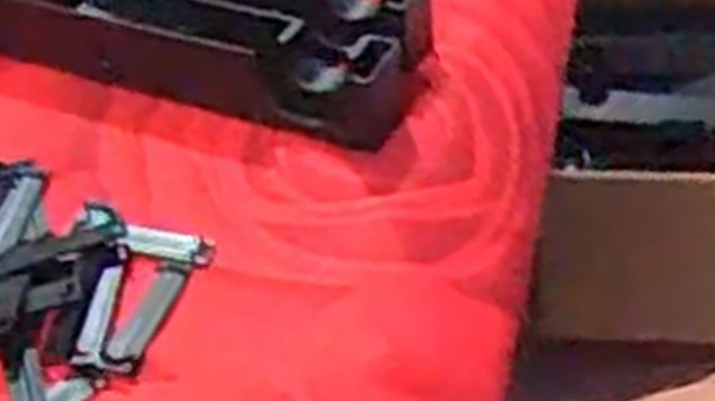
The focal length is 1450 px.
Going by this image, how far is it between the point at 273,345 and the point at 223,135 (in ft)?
0.32

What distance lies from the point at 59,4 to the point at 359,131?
0.11 meters

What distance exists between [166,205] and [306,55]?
0.07 metres

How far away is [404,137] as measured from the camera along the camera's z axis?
1.530 feet

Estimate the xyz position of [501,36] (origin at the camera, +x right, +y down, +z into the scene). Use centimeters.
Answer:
(5.2, -5.9, 52.3)

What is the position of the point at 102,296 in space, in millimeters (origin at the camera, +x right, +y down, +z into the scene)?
(-74, 28, 416)

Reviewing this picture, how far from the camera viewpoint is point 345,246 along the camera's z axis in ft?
1.42

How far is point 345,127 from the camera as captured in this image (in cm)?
46.9

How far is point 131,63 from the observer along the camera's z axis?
486 mm

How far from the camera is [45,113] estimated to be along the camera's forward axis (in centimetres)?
48.2

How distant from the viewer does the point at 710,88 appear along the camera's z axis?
120.0 cm

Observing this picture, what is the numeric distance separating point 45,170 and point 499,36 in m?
0.17

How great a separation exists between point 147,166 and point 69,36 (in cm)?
6.3

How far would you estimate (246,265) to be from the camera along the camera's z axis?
429mm

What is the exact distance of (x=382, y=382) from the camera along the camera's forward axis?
15.76 inches

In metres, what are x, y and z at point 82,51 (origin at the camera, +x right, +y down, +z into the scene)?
(-0.095, -0.051, 0.494)

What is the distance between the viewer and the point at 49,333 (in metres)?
0.41
